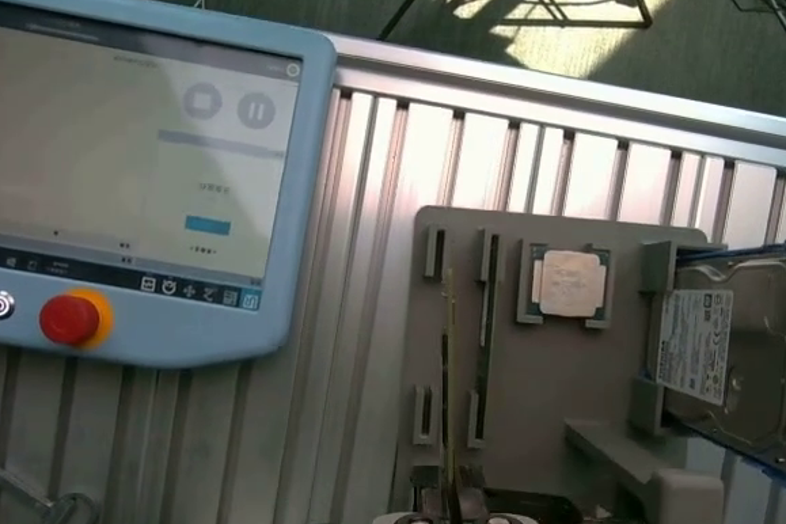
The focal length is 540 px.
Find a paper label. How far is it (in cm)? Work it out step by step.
Pixel: (693, 345)
Opposite edges: (687, 394), (700, 289)
Apparent size = sqrt((700 - 687)^2 + (394 - 289)^2) = 106 px
Actual size: about 6.2 cm
Depth = focal length * actual size / apparent size = 540 * 6.2 / 106 = 31.6 cm
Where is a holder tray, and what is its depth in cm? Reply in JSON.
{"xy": [554, 384], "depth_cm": 37.2}
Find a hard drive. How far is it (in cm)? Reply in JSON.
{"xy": [760, 334], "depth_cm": 25.5}
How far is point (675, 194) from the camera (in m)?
0.38
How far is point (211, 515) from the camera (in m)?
0.37
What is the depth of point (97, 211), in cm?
33.3
